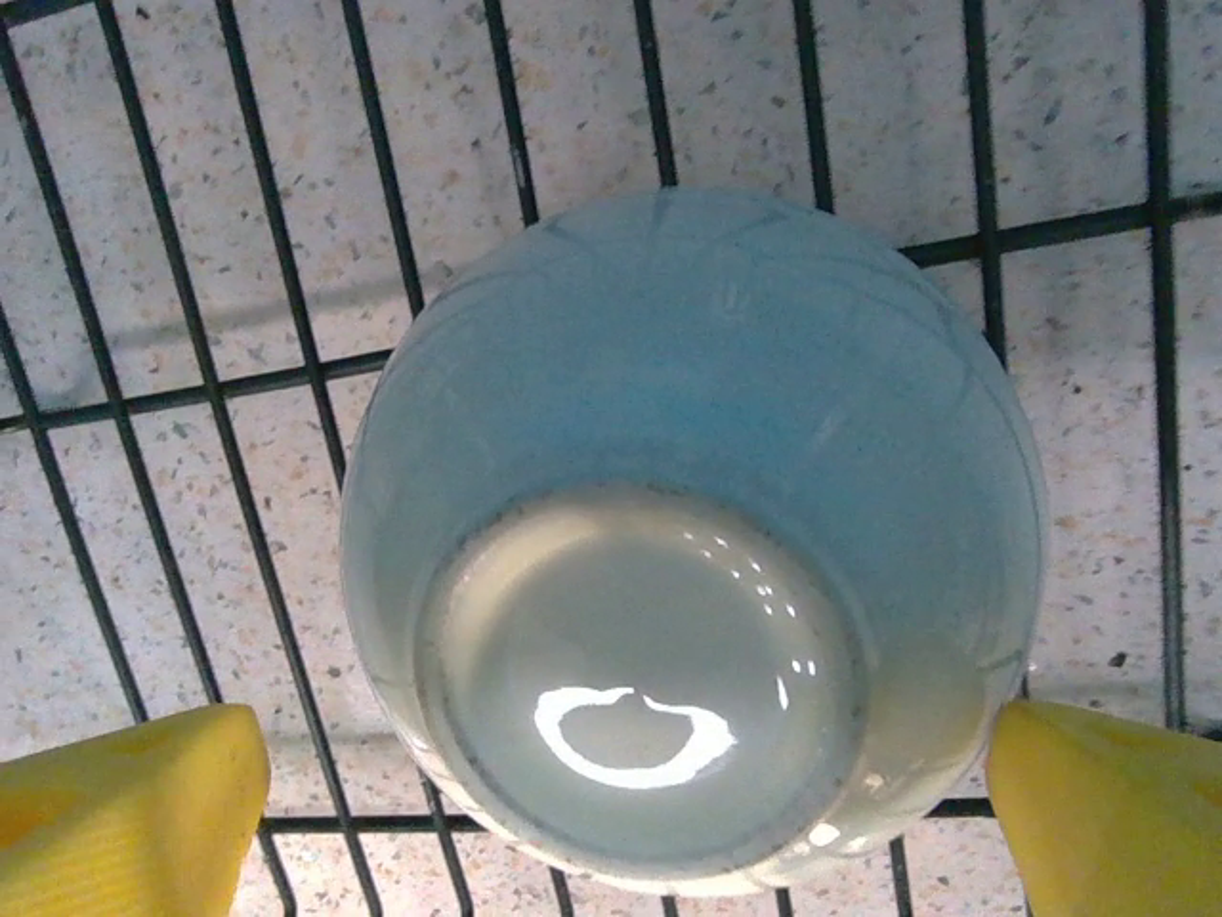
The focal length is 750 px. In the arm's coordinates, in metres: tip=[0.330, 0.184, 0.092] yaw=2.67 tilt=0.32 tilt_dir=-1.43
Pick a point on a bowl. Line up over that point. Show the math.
Bowl: at (695, 537)
Spot straight below the gripper: (624, 743)
Gap right in the image: about 0.010 m
Gap up in the image: about 0.030 m
Image right, in the arm's axes = (cos(yaw), sin(yaw)) = (cos(2.67), sin(2.67)) = (-0.891, 0.454)
Image up, in the arm's axes = (-sin(yaw), cos(yaw)) = (-0.454, -0.891)
Move = gap right * image right + gap up * image up = 0.010 * (-0.891, 0.454) + 0.030 * (-0.454, -0.891) = (-0.023, -0.022) m
New position = tip + move = (0.330, 0.184) + (-0.023, -0.022) = (0.307, 0.162) m
Distance to move = sqrt((-0.023)^2 + (-0.022)^2) = 0.032 m
Lined up before the move (within 0.02 m)? 0.032 >= 0.02, so no
